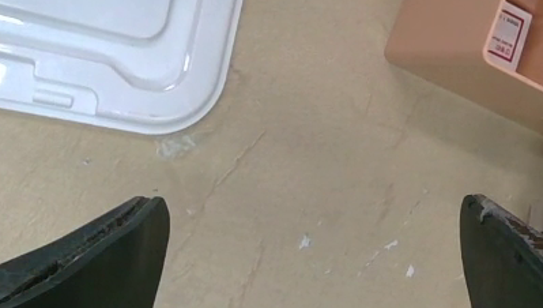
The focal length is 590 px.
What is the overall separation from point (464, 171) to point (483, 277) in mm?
234

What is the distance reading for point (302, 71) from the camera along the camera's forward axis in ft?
1.001

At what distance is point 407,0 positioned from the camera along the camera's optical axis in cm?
31.2

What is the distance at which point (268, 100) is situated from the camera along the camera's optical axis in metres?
0.302

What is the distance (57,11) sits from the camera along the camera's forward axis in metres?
0.255

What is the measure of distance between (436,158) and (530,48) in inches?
3.40

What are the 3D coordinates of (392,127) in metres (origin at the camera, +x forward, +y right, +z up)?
(0.326, 0.069, 0.015)

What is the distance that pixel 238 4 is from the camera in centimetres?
27.9

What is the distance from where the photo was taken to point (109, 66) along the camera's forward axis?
265 mm

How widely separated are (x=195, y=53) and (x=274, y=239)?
0.106 metres

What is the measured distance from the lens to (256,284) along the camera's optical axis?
0.314 metres

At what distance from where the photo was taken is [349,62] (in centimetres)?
31.2

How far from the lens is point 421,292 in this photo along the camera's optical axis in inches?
13.67

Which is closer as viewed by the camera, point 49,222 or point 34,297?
point 34,297

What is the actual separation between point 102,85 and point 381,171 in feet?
0.508

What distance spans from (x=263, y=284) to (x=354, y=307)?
0.057 m

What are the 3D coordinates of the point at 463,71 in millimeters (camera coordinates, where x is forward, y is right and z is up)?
(269, 92, 39)

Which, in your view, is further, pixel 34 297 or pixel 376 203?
pixel 376 203

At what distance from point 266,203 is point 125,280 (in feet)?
0.610

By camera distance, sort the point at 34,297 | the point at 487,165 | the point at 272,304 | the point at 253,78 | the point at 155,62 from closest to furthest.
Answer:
the point at 34,297 < the point at 155,62 < the point at 253,78 < the point at 272,304 < the point at 487,165

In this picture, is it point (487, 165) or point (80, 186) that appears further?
point (487, 165)

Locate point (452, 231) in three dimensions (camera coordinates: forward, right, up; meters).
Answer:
(0.348, 0.110, -0.047)

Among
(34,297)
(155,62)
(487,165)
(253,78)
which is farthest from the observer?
(487,165)
